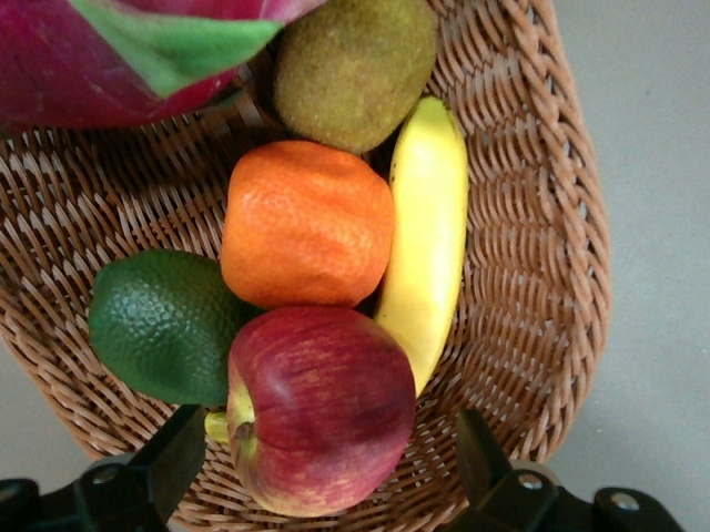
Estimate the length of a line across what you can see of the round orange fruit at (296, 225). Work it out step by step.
Actual size ≈ 6.1 cm
Endpoints: (225, 217), (393, 237)
Size in pixels = √((393 − 225)² + (237 − 217)²) = 169 px
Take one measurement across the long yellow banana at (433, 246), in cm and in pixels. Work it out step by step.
Actual size ≈ 3.0 cm
Endpoints: (393, 243), (464, 250)
Size in pixels = √((464 − 393)² + (250 − 243)²) = 71 px
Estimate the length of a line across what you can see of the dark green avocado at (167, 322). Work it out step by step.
Actual size ≈ 6.2 cm
Endpoints: (140, 393), (194, 254)
Size in pixels = √((194 − 140)² + (393 − 254)²) = 149 px
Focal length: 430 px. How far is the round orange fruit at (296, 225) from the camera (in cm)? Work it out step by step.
Distance from the camera = focal length × actual size / size in pixels = 430 × 6.1 / 169 = 15.5 cm
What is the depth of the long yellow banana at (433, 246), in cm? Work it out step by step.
Distance from the camera = focal length × actual size / size in pixels = 430 × 3.0 / 71 = 18.2 cm
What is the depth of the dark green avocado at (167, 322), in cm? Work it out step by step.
Distance from the camera = focal length × actual size / size in pixels = 430 × 6.2 / 149 = 17.9 cm
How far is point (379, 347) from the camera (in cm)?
14.1
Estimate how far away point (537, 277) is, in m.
0.179
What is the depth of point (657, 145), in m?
0.209
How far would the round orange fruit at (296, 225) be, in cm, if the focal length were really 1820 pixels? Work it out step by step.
Distance from the camera = focal length × actual size / size in pixels = 1820 × 6.1 / 169 = 65.7 cm
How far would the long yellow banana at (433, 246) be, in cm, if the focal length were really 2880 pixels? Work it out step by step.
Distance from the camera = focal length × actual size / size in pixels = 2880 × 3.0 / 71 = 121.7 cm
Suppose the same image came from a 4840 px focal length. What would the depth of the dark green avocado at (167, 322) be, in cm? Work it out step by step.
Distance from the camera = focal length × actual size / size in pixels = 4840 × 6.2 / 149 = 201.4 cm
